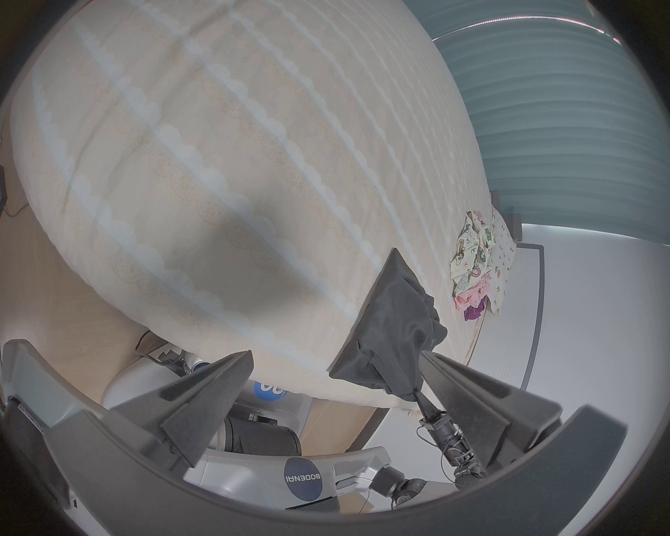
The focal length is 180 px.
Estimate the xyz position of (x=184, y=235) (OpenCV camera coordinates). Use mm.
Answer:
(-110, -24, 109)

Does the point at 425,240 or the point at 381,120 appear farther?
the point at 425,240

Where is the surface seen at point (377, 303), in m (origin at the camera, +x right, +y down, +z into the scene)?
(0.056, 0.046, 0.230)

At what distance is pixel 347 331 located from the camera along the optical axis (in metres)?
0.23

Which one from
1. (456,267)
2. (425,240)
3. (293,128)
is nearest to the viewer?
(293,128)

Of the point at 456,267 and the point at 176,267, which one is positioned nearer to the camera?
the point at 176,267

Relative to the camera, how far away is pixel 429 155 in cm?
32.9

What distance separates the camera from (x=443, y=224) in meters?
0.40

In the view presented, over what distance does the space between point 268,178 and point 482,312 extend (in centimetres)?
145.9

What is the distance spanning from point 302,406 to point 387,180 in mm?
538

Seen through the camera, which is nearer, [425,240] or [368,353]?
[368,353]

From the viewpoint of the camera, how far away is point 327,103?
167 millimetres

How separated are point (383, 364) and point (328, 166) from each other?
26.7cm

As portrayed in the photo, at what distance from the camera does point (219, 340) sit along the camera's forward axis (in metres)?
0.13

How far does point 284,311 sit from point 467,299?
0.60m

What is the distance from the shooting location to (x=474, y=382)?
5.1 cm

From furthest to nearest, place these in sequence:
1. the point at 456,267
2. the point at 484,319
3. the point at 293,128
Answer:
the point at 484,319 → the point at 456,267 → the point at 293,128

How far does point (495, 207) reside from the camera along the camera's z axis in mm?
1251

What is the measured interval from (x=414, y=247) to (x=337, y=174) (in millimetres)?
200

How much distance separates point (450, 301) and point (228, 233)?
598 millimetres

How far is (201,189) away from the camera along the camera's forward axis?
11.2cm

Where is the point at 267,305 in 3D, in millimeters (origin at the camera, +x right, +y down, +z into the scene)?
(-61, 34, 157)

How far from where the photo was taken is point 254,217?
0.14 meters
